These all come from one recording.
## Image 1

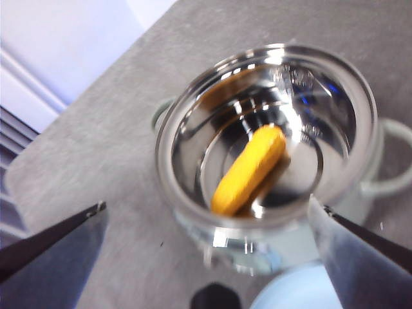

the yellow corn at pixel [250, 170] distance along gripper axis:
7.6 inches
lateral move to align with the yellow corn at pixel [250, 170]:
Right: 1.8 inches
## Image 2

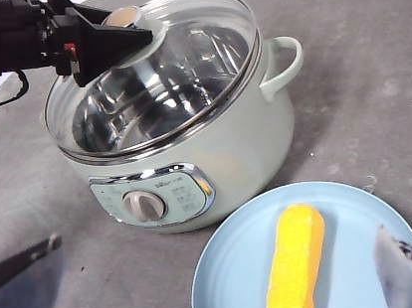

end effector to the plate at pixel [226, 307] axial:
8.4 inches
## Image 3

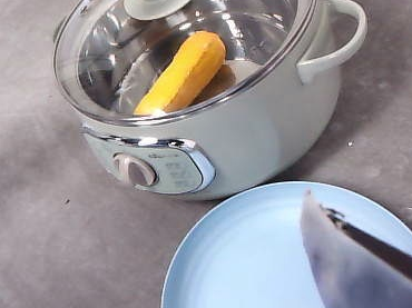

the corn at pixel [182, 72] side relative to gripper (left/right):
Right
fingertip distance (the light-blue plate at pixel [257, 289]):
11.8 inches
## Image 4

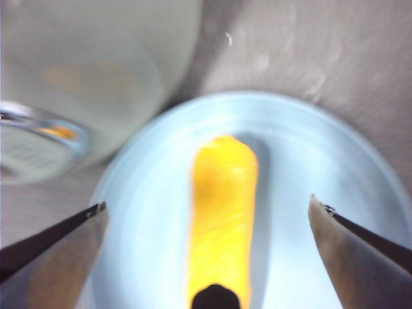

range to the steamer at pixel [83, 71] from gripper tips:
3.6 inches
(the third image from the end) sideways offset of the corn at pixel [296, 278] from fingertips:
Right: 2.3 inches
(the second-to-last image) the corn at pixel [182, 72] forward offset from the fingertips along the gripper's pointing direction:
13.3 inches
